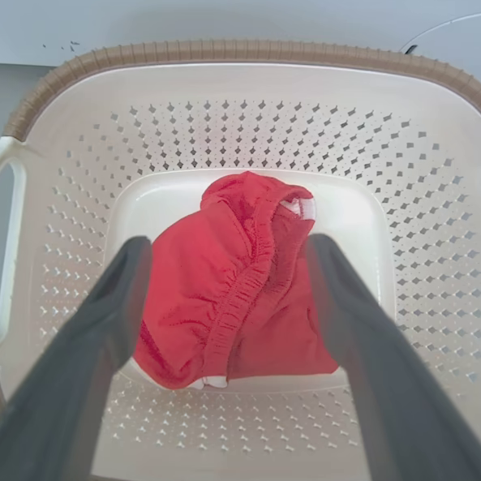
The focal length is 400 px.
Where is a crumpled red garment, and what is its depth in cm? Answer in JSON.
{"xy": [227, 307], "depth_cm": 26.3}
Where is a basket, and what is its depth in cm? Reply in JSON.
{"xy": [272, 52], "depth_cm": 23.9}
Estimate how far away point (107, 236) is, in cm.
34.8
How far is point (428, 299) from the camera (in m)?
0.292
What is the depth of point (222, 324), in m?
0.260
